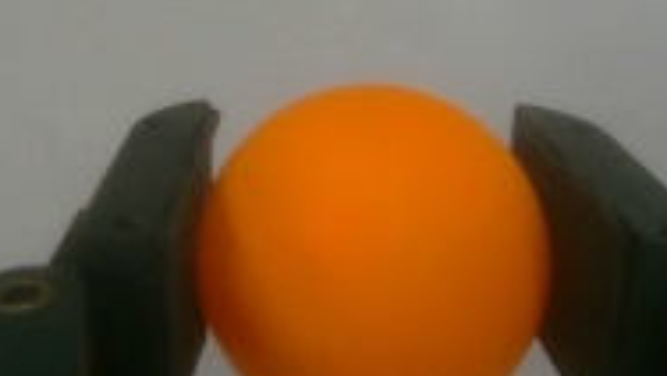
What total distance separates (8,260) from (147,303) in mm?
104

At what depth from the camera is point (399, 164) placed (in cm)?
8.0

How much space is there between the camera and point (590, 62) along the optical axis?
0.599 feet

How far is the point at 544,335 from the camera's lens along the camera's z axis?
0.089m

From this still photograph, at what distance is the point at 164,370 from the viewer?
0.236ft

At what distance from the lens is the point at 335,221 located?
78 mm

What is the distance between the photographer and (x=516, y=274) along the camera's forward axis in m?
0.081

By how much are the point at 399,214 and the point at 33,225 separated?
0.111m

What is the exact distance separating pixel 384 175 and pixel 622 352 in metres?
0.027

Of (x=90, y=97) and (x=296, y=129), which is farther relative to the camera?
(x=90, y=97)

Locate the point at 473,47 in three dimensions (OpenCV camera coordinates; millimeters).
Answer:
(33, -34, 184)

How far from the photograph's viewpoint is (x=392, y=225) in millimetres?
77

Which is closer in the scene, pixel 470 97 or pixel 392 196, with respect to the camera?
pixel 392 196

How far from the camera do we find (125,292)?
0.070 meters

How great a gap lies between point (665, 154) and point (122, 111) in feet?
0.399

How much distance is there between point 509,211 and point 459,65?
105 mm

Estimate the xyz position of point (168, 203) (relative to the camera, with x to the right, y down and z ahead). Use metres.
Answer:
(-0.016, 0.001, 0.076)

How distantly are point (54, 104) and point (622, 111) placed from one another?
0.130m

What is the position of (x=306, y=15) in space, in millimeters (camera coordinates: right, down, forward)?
(-7, -43, 188)

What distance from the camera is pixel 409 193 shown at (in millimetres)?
78

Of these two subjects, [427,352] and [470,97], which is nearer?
[427,352]
